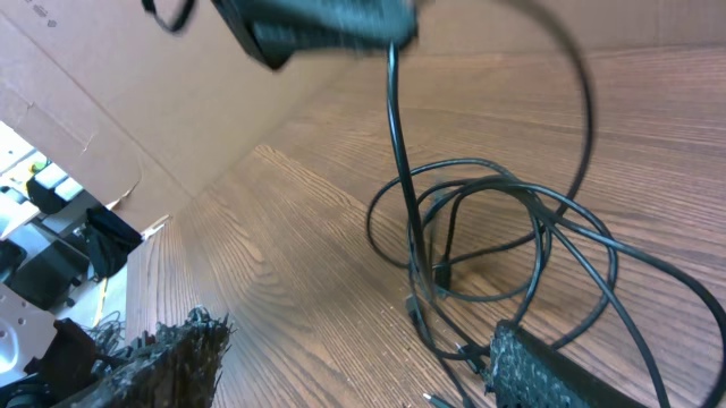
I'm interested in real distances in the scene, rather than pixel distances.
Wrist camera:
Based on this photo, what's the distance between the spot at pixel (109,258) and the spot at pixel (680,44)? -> 3.61 metres
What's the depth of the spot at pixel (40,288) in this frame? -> 3.17 metres
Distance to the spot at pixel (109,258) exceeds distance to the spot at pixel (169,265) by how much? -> 2.28 metres
